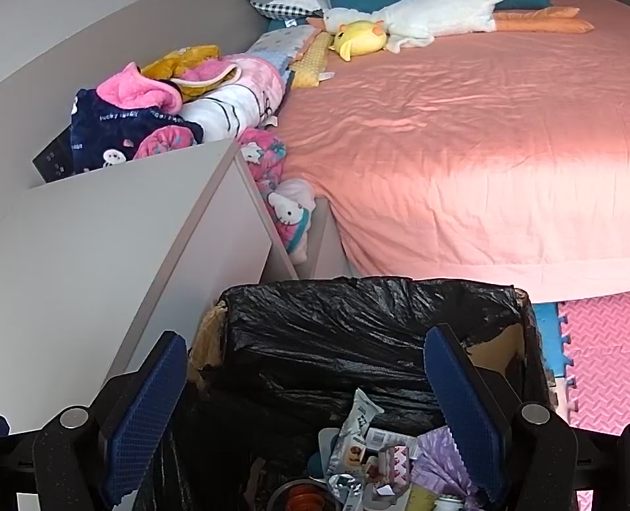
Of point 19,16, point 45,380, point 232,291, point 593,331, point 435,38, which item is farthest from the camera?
point 435,38

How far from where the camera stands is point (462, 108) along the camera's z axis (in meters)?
0.934

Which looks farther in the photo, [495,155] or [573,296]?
[573,296]

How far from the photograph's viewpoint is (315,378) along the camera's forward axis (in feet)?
1.550

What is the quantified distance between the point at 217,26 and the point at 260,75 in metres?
0.574

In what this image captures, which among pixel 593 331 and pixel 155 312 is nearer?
pixel 155 312

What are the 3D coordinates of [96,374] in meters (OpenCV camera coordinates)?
(-0.171, 0.097, 0.276)

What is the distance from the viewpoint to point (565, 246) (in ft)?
2.674

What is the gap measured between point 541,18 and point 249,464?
1.659 m

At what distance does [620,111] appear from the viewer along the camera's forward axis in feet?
2.455

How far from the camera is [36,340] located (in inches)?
12.63

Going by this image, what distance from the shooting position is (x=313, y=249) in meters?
0.781

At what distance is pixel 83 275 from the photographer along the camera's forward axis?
372 mm

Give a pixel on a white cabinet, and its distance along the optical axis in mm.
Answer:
[75,264], 393 mm

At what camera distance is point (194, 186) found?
1.410ft

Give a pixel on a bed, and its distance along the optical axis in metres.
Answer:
[535,145], 0.763 metres

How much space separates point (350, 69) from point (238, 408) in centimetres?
120.5

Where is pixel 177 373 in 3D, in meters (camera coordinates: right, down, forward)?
(-0.040, 0.035, 0.110)

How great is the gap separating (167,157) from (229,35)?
1210 mm
